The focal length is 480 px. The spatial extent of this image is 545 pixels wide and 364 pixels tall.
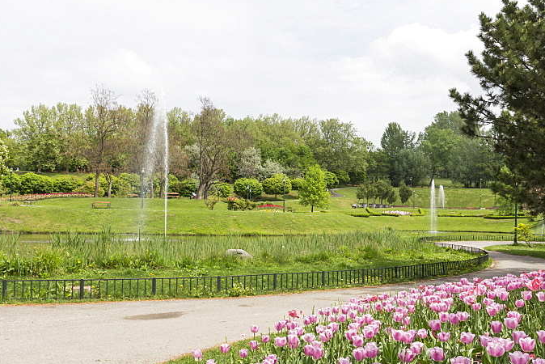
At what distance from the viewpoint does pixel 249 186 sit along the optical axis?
221 ft

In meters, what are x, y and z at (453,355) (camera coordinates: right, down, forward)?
(1.40, 1.35, 3.56)

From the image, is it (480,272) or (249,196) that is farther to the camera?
(249,196)

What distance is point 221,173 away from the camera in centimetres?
6643

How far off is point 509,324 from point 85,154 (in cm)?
5787

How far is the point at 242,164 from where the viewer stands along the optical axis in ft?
249

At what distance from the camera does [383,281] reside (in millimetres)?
14668

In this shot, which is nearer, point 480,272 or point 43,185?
point 480,272

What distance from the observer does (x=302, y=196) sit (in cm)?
5573

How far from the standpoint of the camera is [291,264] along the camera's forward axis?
690 inches

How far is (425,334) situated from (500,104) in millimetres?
11335

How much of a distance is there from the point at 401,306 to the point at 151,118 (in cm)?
5808

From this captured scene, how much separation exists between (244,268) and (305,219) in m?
26.8

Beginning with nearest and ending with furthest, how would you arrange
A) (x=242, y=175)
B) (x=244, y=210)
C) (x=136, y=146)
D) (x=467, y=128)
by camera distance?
(x=467, y=128) → (x=244, y=210) → (x=136, y=146) → (x=242, y=175)

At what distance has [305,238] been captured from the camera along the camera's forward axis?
19972mm

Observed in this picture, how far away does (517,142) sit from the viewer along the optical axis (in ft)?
40.9

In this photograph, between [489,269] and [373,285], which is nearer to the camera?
[373,285]

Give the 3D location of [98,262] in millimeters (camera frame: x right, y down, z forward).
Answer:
(-5425, 2552, 15685)

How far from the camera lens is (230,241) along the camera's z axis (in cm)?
1866

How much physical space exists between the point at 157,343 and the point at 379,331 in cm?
473

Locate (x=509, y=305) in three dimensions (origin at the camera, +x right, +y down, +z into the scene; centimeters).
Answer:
(257, 134, 496)

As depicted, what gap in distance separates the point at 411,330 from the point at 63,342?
667 centimetres

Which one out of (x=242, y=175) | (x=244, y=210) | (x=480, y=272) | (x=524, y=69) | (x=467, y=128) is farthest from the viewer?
(x=242, y=175)
